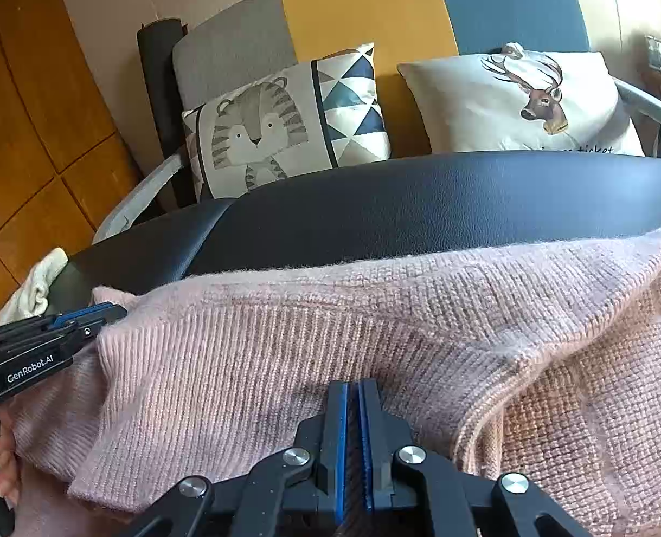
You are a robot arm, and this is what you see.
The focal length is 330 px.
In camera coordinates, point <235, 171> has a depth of 0.74 m.
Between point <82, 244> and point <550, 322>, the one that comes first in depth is point <550, 322>.
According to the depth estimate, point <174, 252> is 0.32 m from the camera.
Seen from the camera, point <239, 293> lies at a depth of 0.16 m.
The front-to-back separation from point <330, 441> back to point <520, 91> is 0.42 m.
